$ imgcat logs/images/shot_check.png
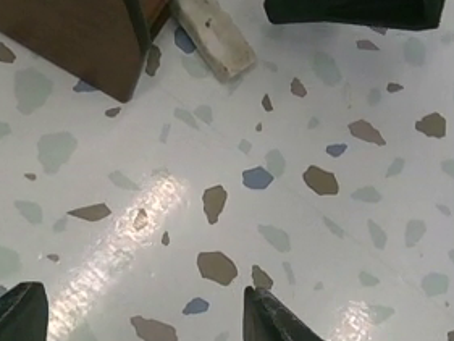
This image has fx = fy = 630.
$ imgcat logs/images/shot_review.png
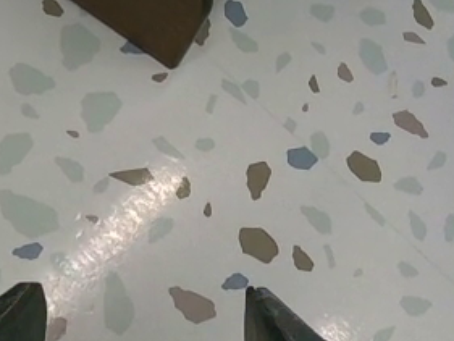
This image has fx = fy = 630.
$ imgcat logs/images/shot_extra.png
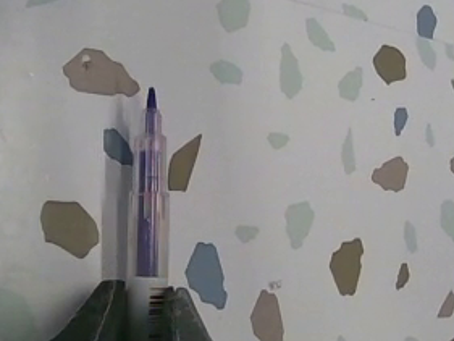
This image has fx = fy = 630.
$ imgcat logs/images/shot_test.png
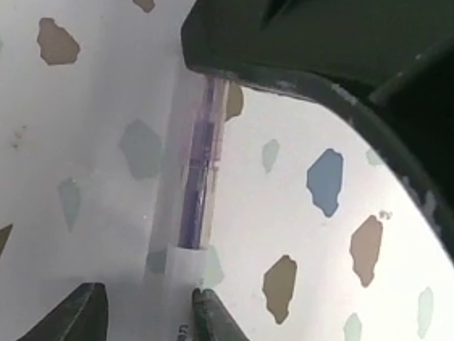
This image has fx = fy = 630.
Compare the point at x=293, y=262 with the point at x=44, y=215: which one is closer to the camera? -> The point at x=44, y=215.
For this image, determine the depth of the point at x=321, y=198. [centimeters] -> About 17.9 cm.
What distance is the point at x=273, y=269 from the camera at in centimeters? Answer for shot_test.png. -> About 17.4 cm.
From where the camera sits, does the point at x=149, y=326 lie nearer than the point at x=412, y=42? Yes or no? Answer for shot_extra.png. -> Yes.
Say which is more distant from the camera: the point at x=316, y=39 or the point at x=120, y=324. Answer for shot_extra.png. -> The point at x=316, y=39.
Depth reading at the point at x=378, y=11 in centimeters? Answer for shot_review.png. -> About 35.4 cm.
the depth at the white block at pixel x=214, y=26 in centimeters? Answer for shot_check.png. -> About 32.4 cm.
